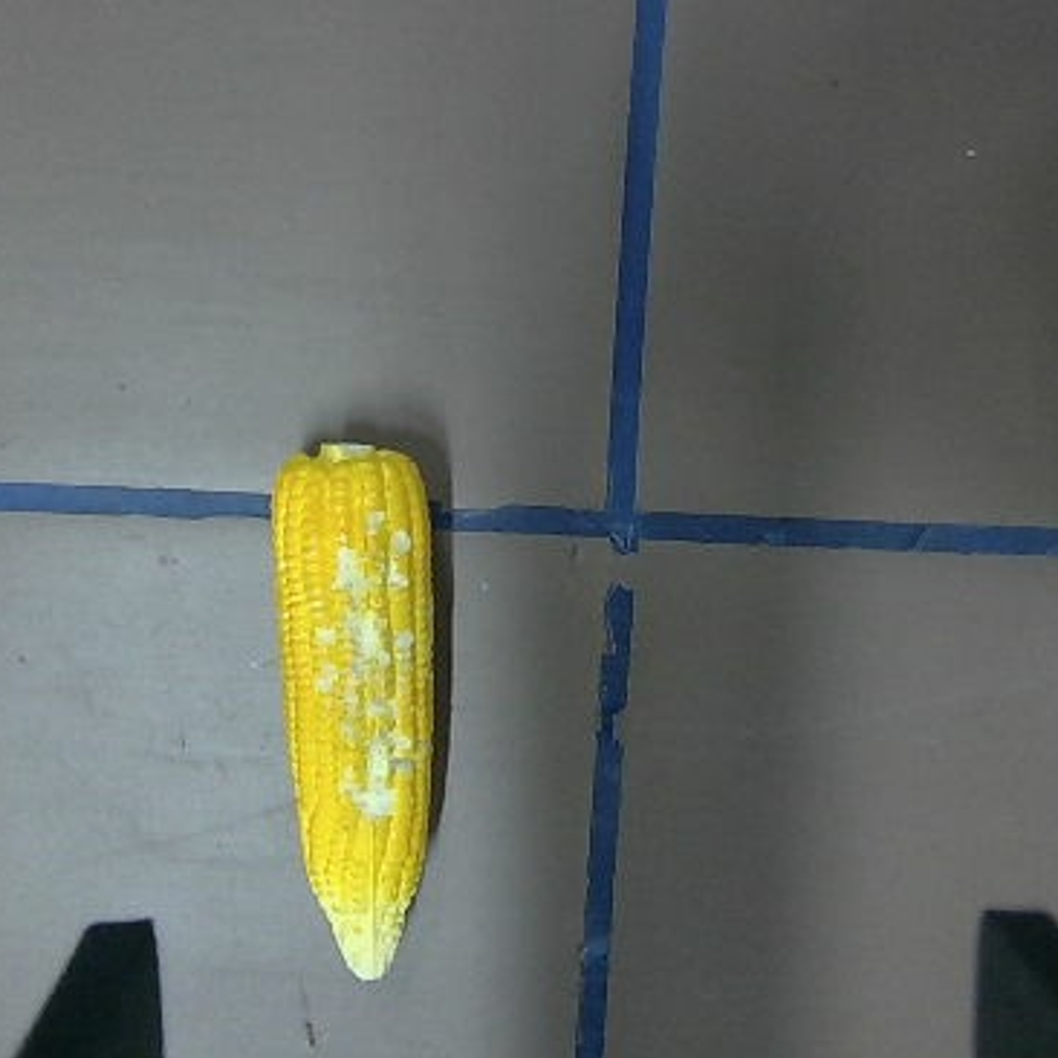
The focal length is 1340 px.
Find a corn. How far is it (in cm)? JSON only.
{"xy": [351, 533], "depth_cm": 41.4}
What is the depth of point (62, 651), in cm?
46.9
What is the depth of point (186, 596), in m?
0.466
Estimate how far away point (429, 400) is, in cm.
45.6
